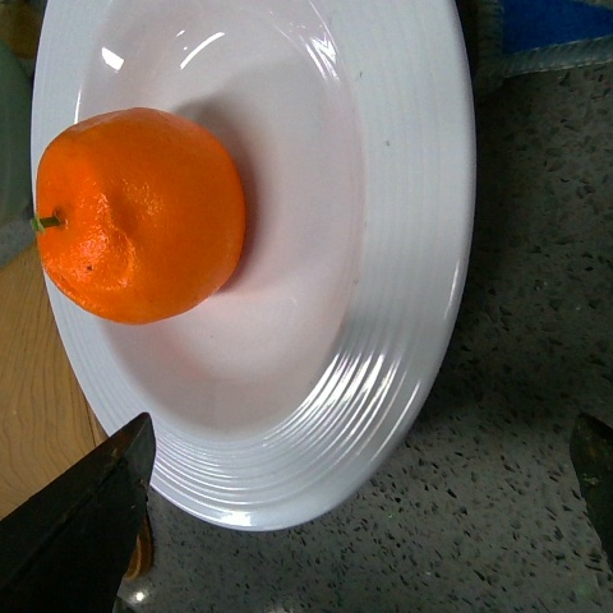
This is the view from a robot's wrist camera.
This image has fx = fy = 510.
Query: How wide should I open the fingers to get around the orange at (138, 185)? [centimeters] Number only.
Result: 6.4
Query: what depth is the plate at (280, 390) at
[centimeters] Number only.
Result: 16.8
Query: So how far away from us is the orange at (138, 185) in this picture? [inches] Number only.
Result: 5.9
